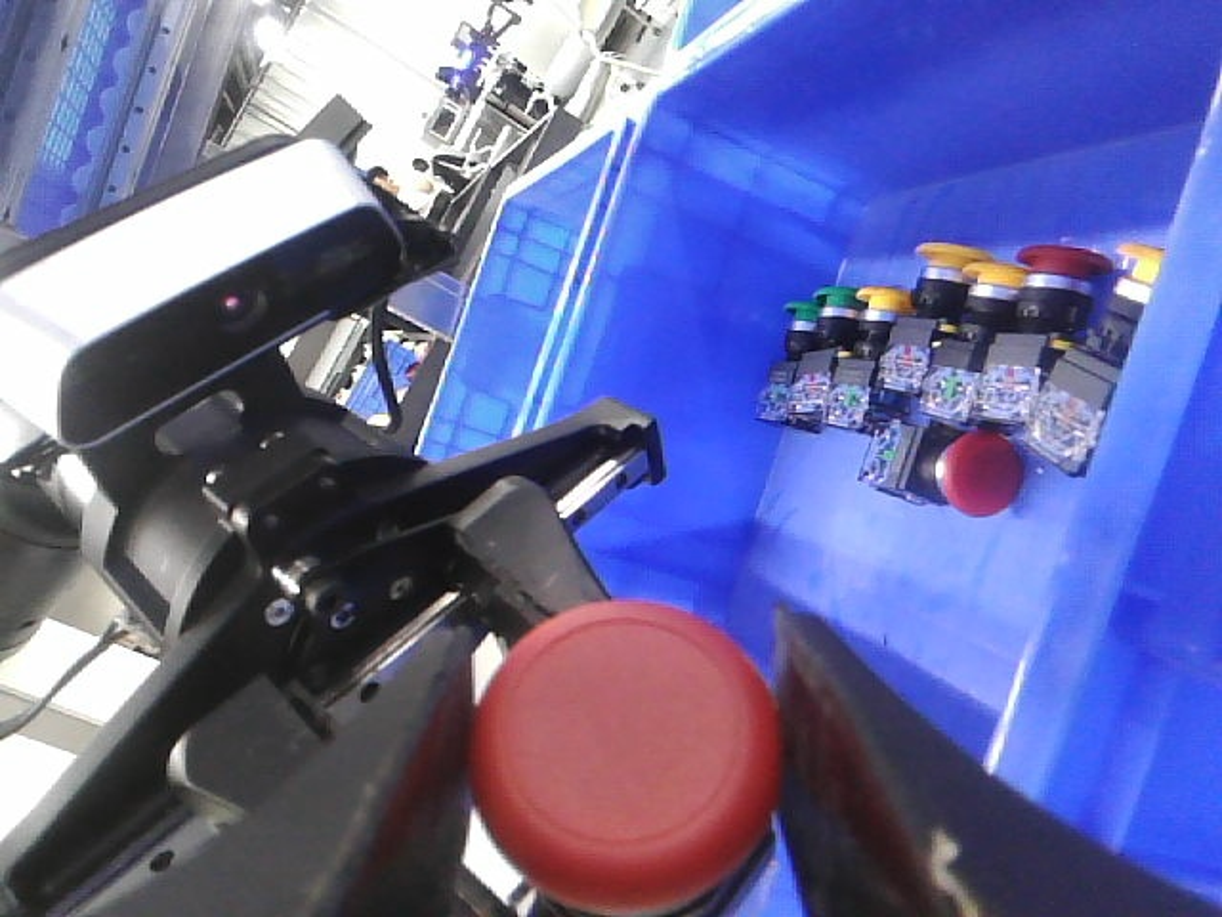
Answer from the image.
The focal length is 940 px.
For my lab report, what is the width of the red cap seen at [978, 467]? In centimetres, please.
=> 3.6 centimetres.
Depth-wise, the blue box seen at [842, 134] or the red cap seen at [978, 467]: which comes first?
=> The red cap.
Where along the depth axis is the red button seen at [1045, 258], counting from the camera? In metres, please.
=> 0.395 metres.
